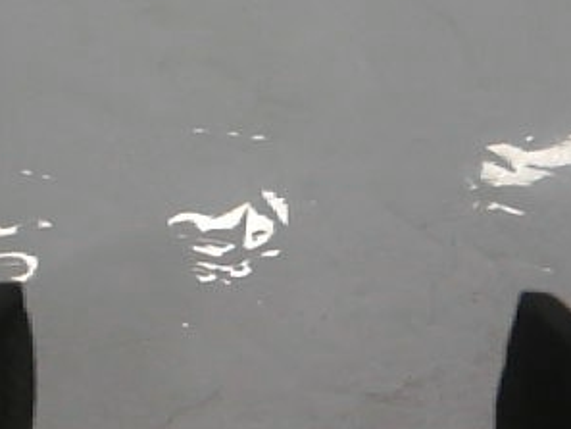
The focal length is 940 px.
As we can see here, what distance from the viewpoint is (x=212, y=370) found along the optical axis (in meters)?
0.203

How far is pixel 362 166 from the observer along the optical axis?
0.213 metres

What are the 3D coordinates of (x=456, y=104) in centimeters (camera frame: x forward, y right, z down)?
(22.1, 4.0, -2.6)

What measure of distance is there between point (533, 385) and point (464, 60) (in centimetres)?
12.9

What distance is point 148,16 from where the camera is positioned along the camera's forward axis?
7.69 inches

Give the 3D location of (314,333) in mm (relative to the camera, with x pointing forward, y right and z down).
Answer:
(211, 6, 25)

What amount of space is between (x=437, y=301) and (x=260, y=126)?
0.190 ft

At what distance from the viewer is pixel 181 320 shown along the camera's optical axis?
7.89 inches

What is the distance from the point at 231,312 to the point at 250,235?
0.016 m

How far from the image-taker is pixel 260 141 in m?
0.205

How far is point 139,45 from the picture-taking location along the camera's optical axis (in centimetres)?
19.5

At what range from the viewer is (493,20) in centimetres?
22.5

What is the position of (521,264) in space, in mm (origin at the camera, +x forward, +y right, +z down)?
(229, 56, 11)

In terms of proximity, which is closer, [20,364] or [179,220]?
[20,364]

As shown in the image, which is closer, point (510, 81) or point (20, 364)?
point (20, 364)

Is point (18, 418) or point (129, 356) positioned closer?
point (18, 418)

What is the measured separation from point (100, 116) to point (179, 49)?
0.072 feet

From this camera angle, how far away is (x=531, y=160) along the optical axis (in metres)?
0.230

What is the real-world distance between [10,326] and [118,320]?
0.094m

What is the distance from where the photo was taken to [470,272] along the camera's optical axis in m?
0.224

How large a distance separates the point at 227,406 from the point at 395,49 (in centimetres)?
8.6
